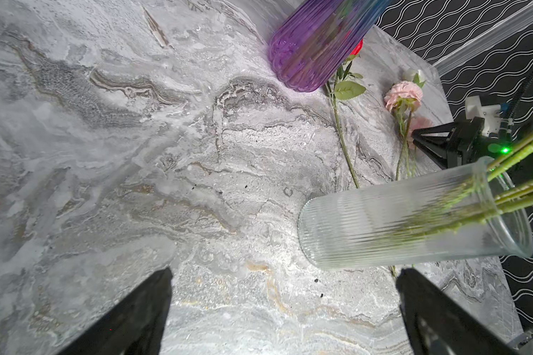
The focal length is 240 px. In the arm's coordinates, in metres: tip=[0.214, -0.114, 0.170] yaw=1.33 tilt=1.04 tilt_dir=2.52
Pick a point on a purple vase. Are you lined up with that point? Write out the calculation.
Purple vase: pixel (322, 31)
Where the gripper would land if it went straight down: (187, 280)
Error right in the image ~ 0.094 m
Error up in the image ~ 0.259 m
Image right, in the arm's axes = (cos(yaw), sin(yaw)) = (cos(1.33), sin(1.33)) = (0.238, 0.971)
Image up, in the arm's axes = (-sin(yaw), cos(yaw)) = (-0.971, 0.238)
Move = error right * image right + error up * image up = 0.094 * (0.238, 0.971) + 0.259 * (-0.971, 0.238) = (-0.229, 0.153) m
New position = tip + move = (0.214, -0.114) + (-0.229, 0.153) = (-0.015, 0.039) m
Distance to move = sqrt((-0.229)**2 + 0.153**2) = 0.275 m
Lined up (within 0.02 m)? 0.275 >= 0.02, so no
